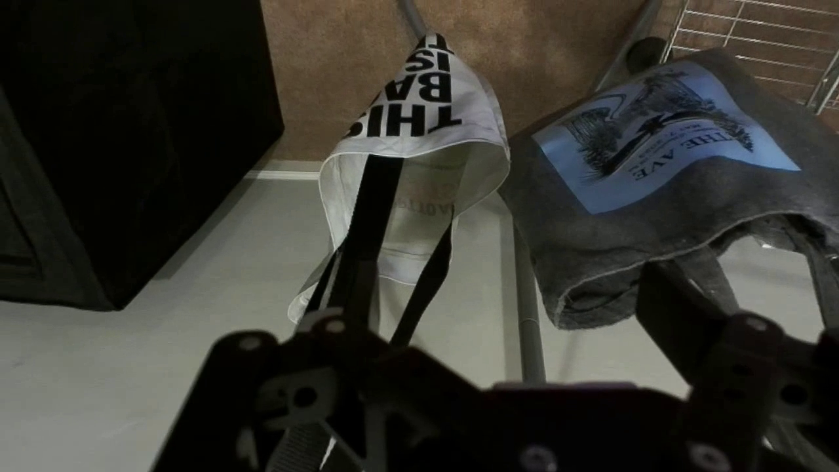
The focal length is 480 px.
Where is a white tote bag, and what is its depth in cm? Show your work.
Position in the image: (429, 123)
Edges: (359, 118), (467, 208)
Apparent span = sqrt((467 - 359)**2 + (208 - 118)**2) = 141 px
Actual span ~ 13.2 cm
Depth = focal length * actual span / apparent span = 480 * 13.2 / 141 = 44.9 cm
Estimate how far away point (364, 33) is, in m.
1.078
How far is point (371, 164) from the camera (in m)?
0.397
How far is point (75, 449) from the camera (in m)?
0.671
